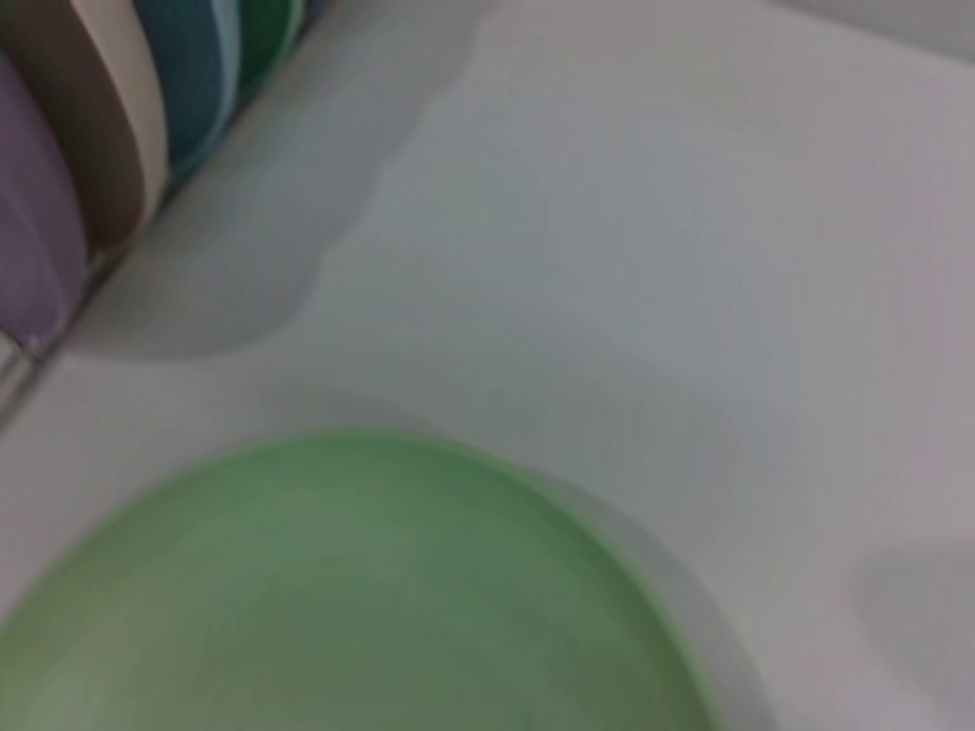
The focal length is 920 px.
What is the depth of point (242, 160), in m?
0.327
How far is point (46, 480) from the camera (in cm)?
27.3
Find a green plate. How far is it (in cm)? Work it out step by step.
Position in the image: (351, 582)
Endpoints: (43, 582), (634, 582)
Apparent size = 634 - 43 = 591 px
Real size: about 15.5 cm
Depth = focal length * real size / apparent size = 920 * 15.5 / 591 = 24.1 cm
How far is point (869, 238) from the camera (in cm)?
28.9
